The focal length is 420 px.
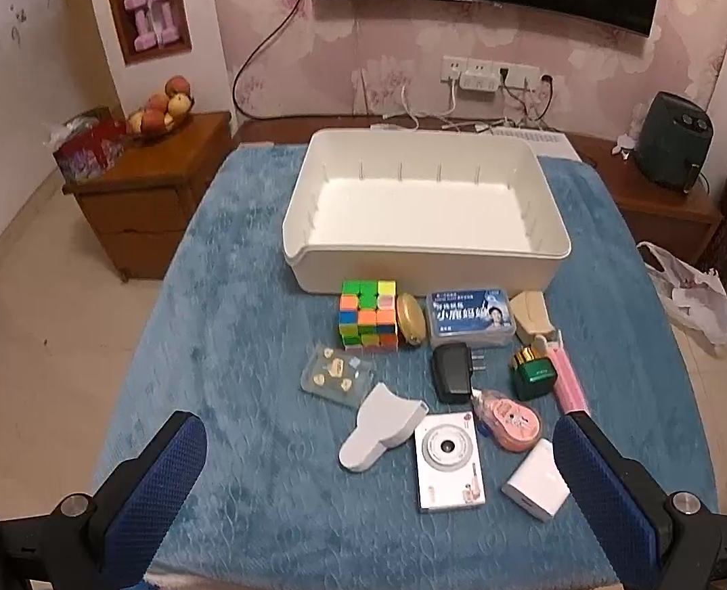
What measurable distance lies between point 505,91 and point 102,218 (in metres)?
1.416

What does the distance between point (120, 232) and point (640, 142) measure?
5.952 ft

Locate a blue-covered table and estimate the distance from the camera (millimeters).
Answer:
[240,358], 419 millimeters

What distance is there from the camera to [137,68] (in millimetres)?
1138

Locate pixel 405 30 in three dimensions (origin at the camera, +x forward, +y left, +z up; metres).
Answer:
(1.114, -0.126, 0.838)

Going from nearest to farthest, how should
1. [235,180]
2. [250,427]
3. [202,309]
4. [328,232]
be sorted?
[250,427]
[202,309]
[328,232]
[235,180]

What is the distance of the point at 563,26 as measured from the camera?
1007 millimetres

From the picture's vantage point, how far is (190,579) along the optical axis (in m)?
0.280

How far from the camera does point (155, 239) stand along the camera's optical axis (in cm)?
122.4

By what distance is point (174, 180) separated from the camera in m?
1.033

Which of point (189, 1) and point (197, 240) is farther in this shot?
point (189, 1)

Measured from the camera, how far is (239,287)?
479 mm

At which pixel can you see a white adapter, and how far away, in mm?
[536,479], 295 mm

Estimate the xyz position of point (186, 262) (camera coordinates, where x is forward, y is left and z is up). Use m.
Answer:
(0.513, 0.234, 0.042)

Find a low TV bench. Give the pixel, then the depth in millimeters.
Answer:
(662, 222), 1065 millimeters

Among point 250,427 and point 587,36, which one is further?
point 587,36

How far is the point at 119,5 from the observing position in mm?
960

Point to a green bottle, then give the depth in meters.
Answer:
(533, 372), 0.353 meters

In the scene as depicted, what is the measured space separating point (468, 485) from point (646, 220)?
1.183 meters

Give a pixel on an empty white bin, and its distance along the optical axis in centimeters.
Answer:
(426, 254), 39.5 centimeters

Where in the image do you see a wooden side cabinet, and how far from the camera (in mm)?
(151,194), 1075 mm

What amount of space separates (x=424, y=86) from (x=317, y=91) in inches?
14.45

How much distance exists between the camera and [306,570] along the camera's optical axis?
11.15 inches
